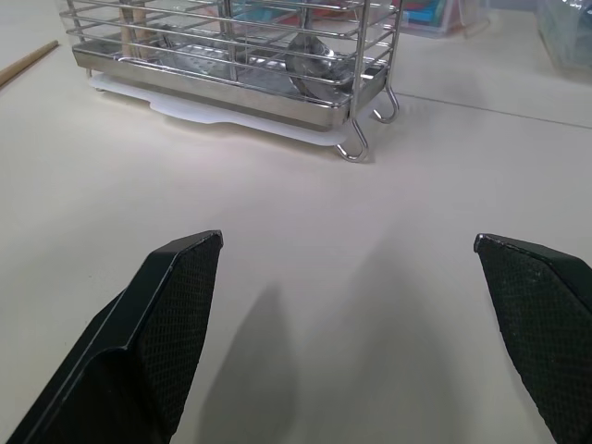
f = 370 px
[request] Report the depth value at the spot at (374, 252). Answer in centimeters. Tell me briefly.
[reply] The distance from the camera to the spot at (374, 252) is 13.7 cm.
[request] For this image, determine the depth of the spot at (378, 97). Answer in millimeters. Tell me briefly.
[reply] From the viewpoint of this photo, the spot at (378, 97) is 254 mm away.
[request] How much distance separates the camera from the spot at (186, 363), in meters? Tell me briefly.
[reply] In this image, the depth of the spot at (186, 363) is roughly 0.075 m.
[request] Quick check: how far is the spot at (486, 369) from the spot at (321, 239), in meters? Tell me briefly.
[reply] Measured point to point, the spot at (486, 369) and the spot at (321, 239) are 0.069 m apart.
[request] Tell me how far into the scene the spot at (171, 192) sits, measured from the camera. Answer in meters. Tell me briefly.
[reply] Looking through the camera, the spot at (171, 192) is about 0.167 m away.
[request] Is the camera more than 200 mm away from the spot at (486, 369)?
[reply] no
